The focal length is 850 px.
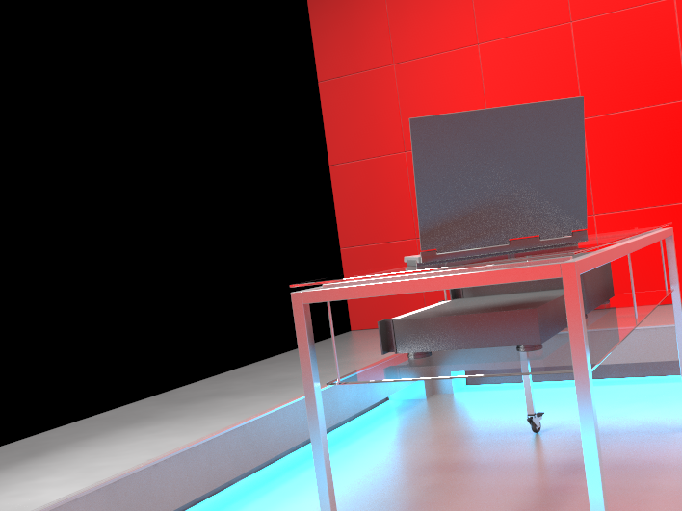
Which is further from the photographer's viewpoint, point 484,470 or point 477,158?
point 484,470

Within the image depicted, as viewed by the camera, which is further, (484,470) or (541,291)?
(484,470)

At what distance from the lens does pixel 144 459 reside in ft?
7.55

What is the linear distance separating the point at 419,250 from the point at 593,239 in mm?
2857

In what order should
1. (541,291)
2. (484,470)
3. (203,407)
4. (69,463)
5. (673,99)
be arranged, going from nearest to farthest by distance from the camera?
(541,291) → (69,463) → (484,470) → (203,407) → (673,99)

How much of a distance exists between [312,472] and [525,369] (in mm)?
1497

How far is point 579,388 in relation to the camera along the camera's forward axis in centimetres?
143

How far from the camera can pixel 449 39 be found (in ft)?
15.6

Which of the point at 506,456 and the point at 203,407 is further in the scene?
the point at 203,407

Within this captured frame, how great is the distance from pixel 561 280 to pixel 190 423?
1.27 metres

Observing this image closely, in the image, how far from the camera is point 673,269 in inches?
109

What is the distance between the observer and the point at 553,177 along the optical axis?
1.68m

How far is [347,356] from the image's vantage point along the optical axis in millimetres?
3945

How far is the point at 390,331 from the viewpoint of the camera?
1956 millimetres

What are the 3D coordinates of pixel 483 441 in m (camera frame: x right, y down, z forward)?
(0.51, 0.66, 3.03)

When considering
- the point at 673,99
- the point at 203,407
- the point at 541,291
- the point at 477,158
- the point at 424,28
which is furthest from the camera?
the point at 424,28

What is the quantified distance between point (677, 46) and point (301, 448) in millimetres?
2697

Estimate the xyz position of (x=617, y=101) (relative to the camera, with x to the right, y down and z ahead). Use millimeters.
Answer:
(1404, -780, 4374)

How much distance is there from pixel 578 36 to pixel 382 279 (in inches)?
127

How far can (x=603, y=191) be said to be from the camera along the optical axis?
4434 mm

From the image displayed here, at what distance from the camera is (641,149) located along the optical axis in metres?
4.34

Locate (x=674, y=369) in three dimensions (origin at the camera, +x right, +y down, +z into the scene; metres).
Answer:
(1.47, 0.50, 3.76)

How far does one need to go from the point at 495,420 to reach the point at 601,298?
42.7 inches
